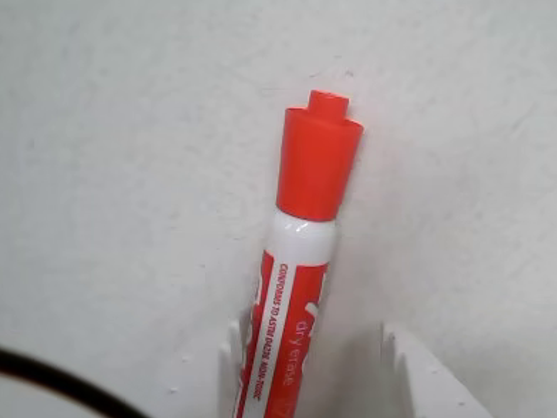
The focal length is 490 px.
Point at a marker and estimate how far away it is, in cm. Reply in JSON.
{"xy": [319, 133], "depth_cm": 10.5}
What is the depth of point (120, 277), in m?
0.130
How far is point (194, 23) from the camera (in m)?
0.106
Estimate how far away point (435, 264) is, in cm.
12.7
